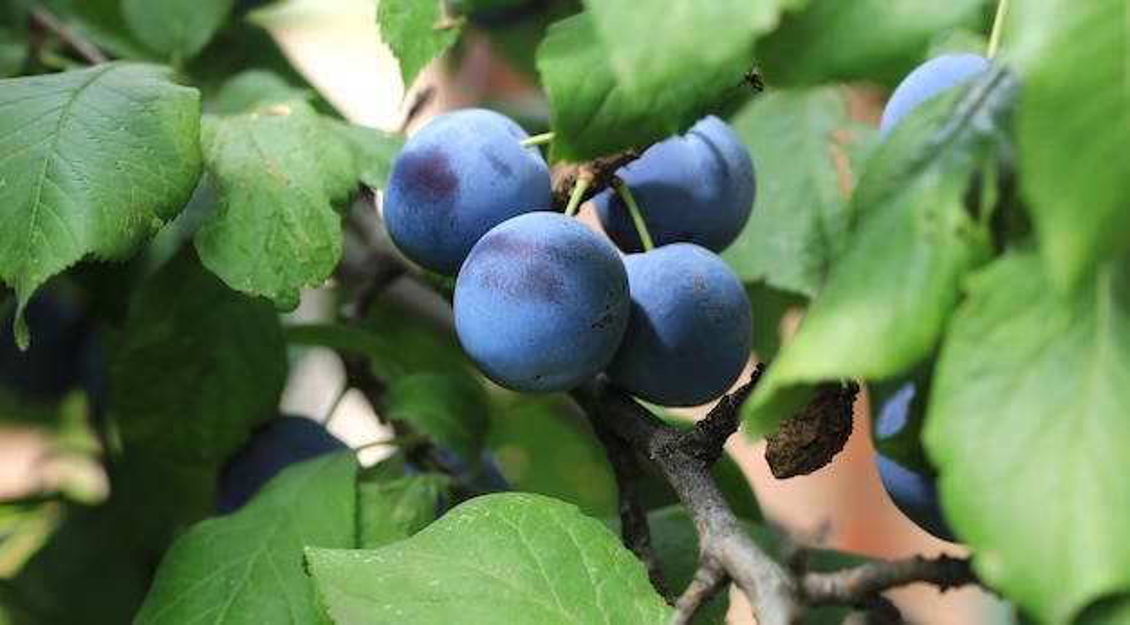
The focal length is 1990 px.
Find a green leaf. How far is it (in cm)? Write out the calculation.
Pixel: (898, 250)
Edge pixels: (757, 434), (1002, 73)
Span in the image = √((1002 − 757)² + (434 − 73)²) = 436 px
Real span ≈ 6.6 cm
Distance = focal length × real span ÷ span in the image = 1990 × 6.6 ÷ 436 = 30.1 cm
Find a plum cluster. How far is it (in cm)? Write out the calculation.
Pixel: (578, 268)
Edge pixels: (387, 195), (751, 315)
Span in the image = √((751 − 387)² + (315 − 195)²) = 383 px
Real span ≈ 7.7 cm
Distance = focal length × real span ÷ span in the image = 1990 × 7.7 ÷ 383 = 40.0 cm
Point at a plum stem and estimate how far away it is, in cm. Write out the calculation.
Pixel: (634, 215)
Edge pixels: (618, 181), (650, 250)
Span in the image = √((650 − 618)² + (250 − 181)²) = 76 px
Real span ≈ 1.6 cm
Distance = focal length × real span ÷ span in the image = 1990 × 1.6 ÷ 76 = 41.9 cm
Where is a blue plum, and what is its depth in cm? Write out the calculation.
Pixel: (542, 302)
Edge pixels: (506, 387), (576, 219)
Span in the image = √((576 − 506)² + (387 − 219)²) = 182 px
Real span ≈ 3.5 cm
Distance = focal length × real span ÷ span in the image = 1990 × 3.5 ÷ 182 = 38.3 cm
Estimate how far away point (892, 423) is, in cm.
34.2
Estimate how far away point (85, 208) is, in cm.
38.0
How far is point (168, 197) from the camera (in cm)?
39.2
